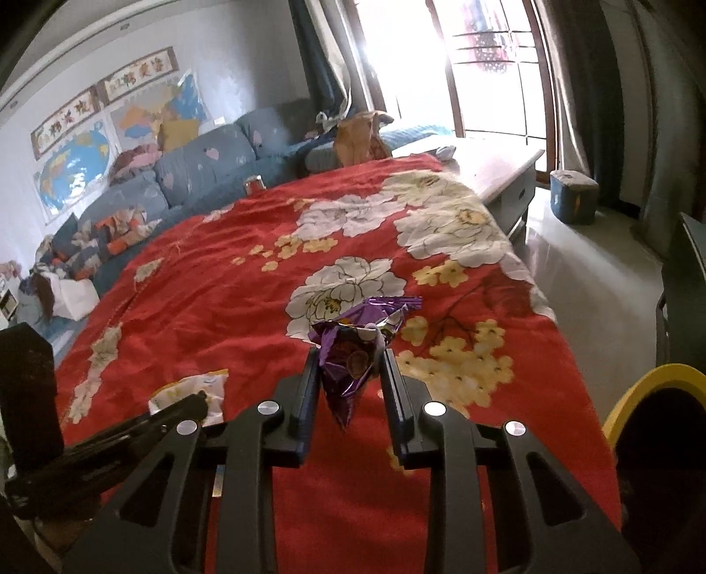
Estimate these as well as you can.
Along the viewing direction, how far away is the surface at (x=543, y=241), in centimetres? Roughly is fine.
About 107 cm

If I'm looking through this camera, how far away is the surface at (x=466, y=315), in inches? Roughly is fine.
About 7 in

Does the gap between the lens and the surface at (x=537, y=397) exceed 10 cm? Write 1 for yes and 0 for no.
1

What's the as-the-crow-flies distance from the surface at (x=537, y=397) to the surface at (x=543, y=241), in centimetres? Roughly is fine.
About 130 cm

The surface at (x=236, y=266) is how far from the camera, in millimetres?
About 330 mm

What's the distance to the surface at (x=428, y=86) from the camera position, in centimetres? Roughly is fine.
About 176 cm

